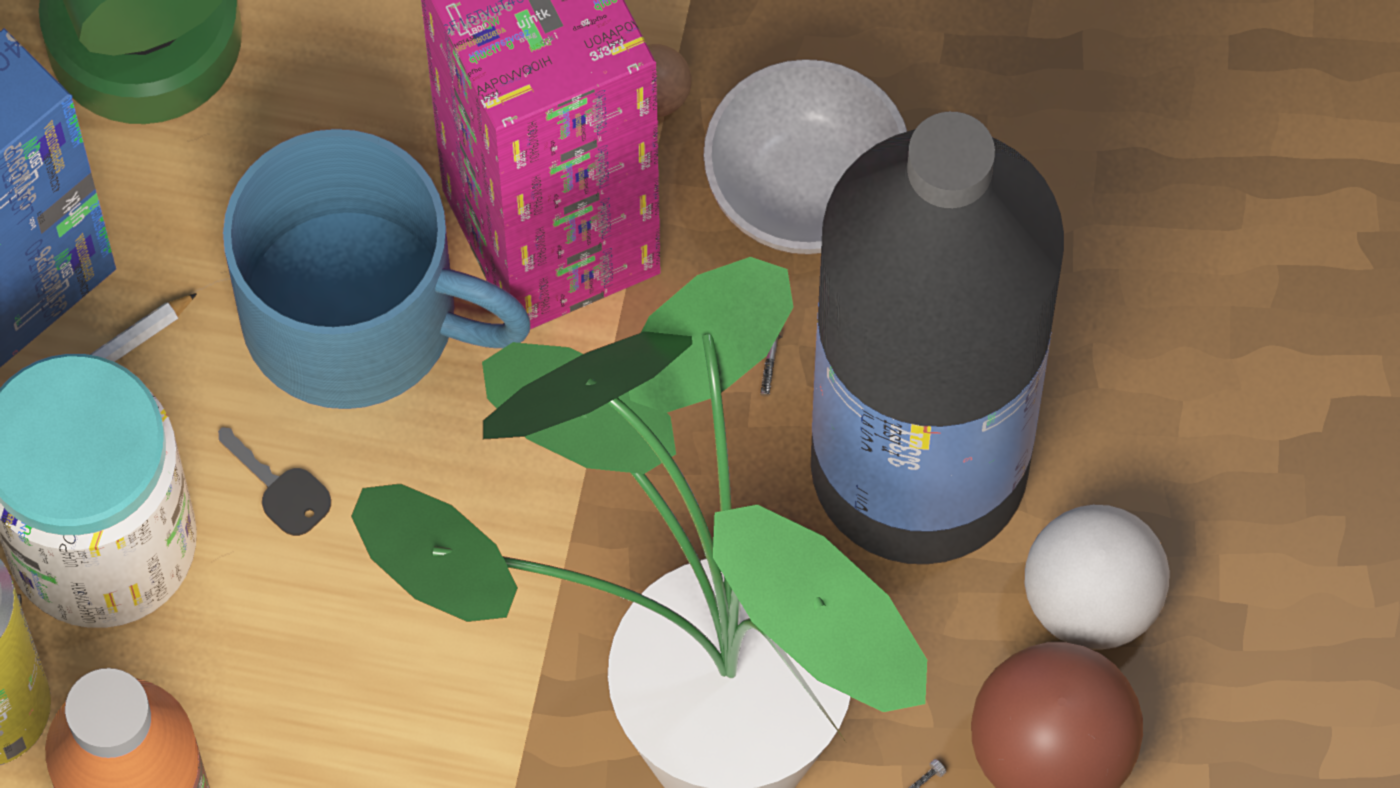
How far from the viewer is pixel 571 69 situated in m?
2.06

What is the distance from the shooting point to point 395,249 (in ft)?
7.40

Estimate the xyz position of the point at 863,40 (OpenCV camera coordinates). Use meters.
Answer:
(0.068, -0.146, 2.294)

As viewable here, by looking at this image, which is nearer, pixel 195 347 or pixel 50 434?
pixel 50 434

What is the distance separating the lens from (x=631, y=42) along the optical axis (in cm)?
206.4

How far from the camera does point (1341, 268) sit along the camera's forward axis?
7.404 ft

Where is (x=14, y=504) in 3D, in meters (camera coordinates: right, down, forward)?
(-0.259, 0.042, 2.094)

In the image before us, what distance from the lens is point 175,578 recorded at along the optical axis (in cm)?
219.0

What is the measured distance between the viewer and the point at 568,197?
214.0 cm

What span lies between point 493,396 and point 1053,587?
26.1 cm

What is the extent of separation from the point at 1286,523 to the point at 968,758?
0.531 ft

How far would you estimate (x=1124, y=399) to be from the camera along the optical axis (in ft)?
7.34

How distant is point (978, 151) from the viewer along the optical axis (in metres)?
1.94

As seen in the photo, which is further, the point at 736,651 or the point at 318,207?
the point at 318,207

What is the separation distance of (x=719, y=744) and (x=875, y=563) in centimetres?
14.6

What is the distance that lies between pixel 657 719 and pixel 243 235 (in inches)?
10.72

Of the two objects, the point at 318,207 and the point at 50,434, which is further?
the point at 318,207

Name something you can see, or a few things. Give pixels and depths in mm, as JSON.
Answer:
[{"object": "mug", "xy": [350, 271], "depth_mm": 2252}, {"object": "key", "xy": [283, 490], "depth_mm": 2219}]
